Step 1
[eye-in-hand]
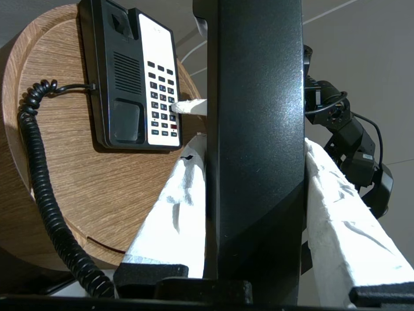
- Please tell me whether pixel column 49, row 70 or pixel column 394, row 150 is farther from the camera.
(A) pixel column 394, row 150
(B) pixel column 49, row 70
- A
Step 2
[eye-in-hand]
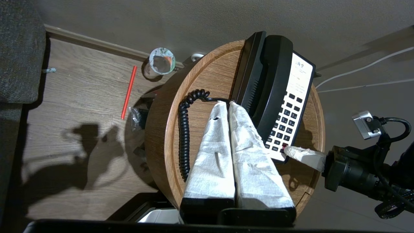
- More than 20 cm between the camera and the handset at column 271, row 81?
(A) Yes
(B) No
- A
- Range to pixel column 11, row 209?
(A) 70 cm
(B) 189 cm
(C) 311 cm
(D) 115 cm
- A
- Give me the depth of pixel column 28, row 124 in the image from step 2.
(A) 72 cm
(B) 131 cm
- A
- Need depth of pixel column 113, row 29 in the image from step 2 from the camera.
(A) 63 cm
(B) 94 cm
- A
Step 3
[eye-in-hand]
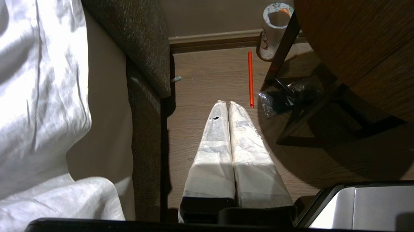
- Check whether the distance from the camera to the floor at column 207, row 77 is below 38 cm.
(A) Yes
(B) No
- B
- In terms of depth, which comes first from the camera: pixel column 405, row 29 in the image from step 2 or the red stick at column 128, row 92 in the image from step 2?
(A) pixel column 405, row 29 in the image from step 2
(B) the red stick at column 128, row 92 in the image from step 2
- A
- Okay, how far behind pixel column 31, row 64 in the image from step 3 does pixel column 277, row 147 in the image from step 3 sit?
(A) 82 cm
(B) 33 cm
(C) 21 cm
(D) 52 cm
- D
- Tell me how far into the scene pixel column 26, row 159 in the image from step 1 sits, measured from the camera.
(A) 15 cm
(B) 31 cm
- B
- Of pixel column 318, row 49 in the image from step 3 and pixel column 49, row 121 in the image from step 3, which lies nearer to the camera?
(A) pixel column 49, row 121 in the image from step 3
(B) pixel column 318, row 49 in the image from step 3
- A
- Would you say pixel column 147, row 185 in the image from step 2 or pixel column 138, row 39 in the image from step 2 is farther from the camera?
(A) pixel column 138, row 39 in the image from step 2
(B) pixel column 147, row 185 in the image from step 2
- B
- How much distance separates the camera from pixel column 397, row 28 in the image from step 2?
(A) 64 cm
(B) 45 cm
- B
